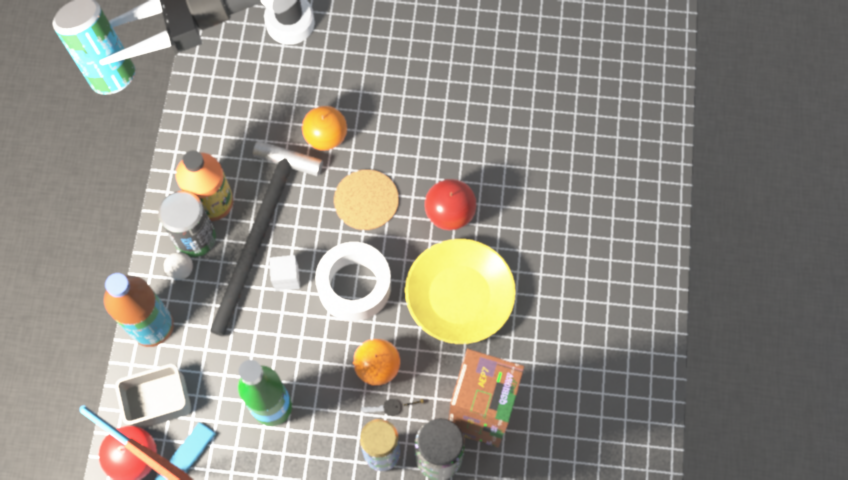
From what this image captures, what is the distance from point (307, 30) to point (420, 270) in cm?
46.5

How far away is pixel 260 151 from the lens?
178.5cm

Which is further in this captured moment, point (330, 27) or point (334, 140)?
point (330, 27)

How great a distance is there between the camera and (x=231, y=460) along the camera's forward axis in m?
1.640

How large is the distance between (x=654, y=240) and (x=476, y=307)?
306 mm

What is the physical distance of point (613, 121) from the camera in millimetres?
1833

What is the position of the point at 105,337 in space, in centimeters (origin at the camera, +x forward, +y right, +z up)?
(247.8, -71.2, -21.8)

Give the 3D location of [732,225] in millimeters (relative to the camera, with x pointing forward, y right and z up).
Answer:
(2575, 717, 34)

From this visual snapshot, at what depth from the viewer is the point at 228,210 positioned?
1.768 meters

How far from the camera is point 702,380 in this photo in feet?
8.034

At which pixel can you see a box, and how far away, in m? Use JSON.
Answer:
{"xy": [485, 396], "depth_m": 1.465}

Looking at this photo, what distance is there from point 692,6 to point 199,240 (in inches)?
36.47

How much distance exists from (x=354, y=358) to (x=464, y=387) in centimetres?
24.1

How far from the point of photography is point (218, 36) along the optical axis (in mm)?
1886

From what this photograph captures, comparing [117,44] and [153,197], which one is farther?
[153,197]

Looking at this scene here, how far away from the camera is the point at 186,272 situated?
170.9 cm

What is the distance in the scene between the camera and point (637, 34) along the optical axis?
1889 millimetres

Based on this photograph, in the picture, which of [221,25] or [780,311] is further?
[780,311]
